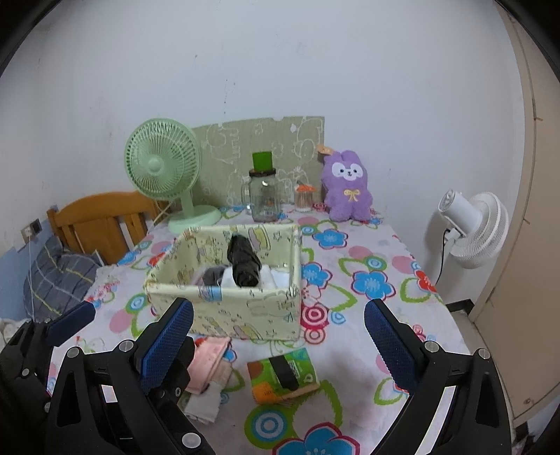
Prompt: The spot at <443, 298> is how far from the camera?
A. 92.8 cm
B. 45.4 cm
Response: A.

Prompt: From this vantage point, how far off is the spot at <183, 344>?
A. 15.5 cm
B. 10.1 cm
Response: B.

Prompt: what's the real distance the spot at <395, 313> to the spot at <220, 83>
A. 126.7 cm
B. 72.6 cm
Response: B.

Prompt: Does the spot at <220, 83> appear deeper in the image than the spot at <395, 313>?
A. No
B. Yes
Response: B.

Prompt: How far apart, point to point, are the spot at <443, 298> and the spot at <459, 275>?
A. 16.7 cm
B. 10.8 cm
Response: A.

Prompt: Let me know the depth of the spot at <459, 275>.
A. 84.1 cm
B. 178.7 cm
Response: A.

